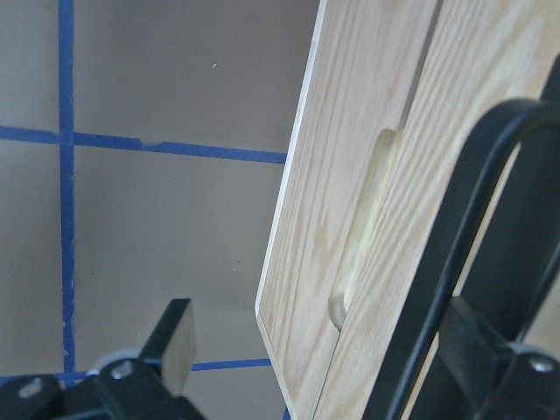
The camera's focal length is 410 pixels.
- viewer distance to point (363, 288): 0.24 m.
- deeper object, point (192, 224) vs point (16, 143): Point (192, 224).
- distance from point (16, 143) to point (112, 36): 0.11 m.
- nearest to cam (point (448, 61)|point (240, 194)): Point (448, 61).
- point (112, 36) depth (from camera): 0.29 m.
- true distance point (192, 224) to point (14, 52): 0.18 m.
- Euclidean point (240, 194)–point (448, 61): 0.23 m.
